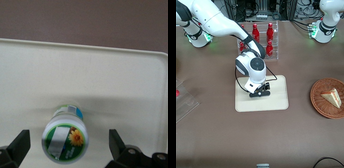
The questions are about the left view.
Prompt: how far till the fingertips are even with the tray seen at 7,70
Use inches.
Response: 3.1 inches.

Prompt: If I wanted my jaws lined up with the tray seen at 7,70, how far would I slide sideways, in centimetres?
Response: Left 11.0 centimetres.

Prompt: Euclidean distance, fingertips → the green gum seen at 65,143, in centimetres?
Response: 1.4 centimetres.

